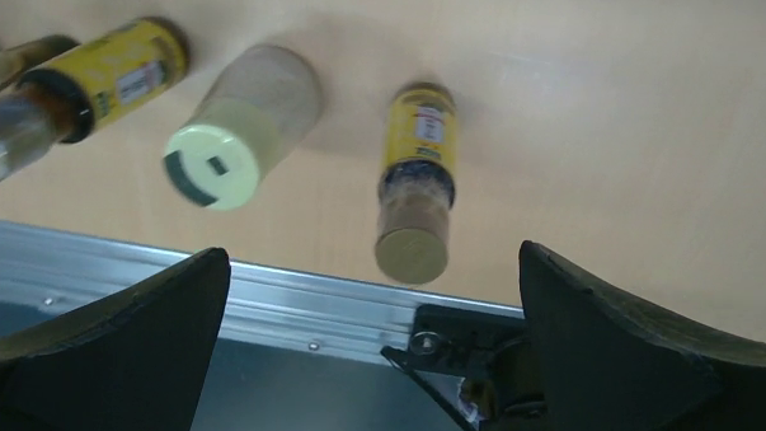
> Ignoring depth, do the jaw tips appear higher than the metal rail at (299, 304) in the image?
Yes.
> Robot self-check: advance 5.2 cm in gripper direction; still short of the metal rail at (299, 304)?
Yes
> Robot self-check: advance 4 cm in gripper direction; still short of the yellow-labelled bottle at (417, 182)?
Yes
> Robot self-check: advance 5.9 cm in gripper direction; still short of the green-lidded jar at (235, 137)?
Yes
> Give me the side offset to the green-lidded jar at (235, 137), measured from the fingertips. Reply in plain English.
It comes to 6 cm left.
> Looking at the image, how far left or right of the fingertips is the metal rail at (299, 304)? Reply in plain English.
7 cm left, roughly.
